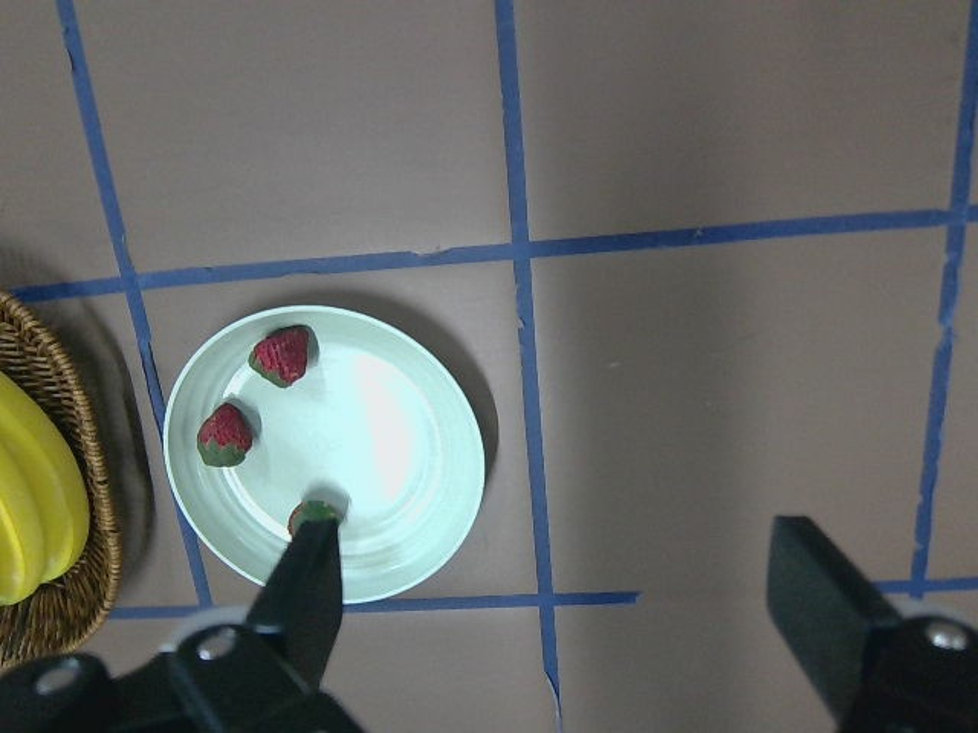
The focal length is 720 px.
How far laterally do the gripper fingers have to travel to be aligned with the strawberry at <222, 435>? Answer: Left by 183 millimetres
Distance from the jaw tips to the strawberry at <222, 435> along the approach axis? Answer: 256 millimetres
